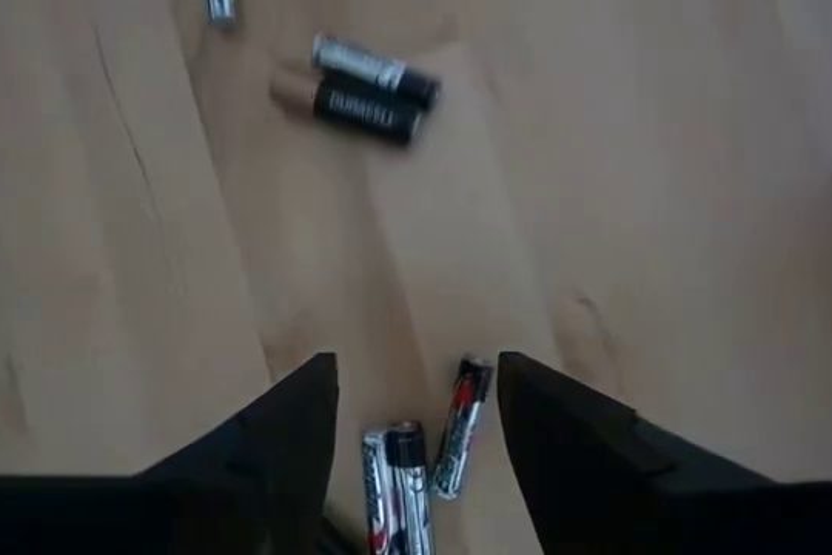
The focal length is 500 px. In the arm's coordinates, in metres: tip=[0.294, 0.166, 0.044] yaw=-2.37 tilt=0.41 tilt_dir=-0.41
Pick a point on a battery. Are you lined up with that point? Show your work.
Battery: at (476, 370)
Where the gripper would land: (426, 342)
Error right in the image ≈ 0.015 m
Error up in the image ≈ -0.008 m
Image right, in the arm's axes = (cos(yaw), sin(yaw)) = (cos(-2.37), sin(-2.37)) = (-0.717, -0.697)
Image up, in the arm's axes = (-sin(yaw), cos(yaw)) = (0.697, -0.717)
Move = error right · image right + error up · image up = 0.015 · (-0.717, -0.697) + (-0.008) · (0.697, -0.717) = (-0.016, -0.005) m
New position = tip + move = (0.294, 0.166) + (-0.016, -0.005) = (0.278, 0.161) m
Length of the move = √((-0.016)² + (-0.005)²) = 0.017 m
Lined up (within 0.02 m)? 0.017 < 0.02, so yes
